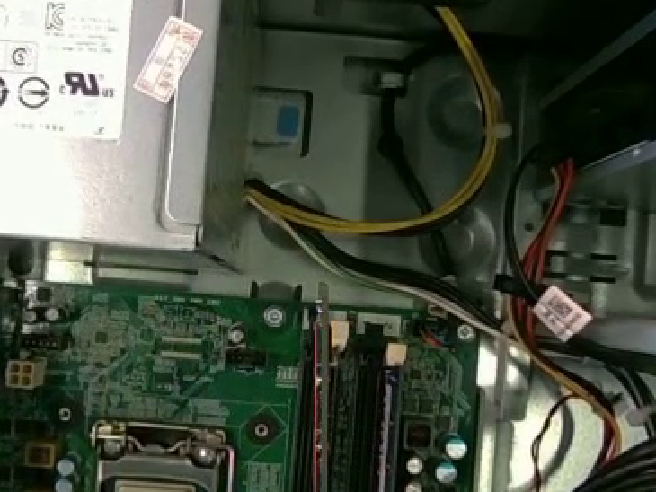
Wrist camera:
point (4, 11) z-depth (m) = 0.130
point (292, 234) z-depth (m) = 0.265
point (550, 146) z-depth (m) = 0.249
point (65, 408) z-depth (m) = 0.261
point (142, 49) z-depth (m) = 0.131
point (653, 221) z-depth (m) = 0.288
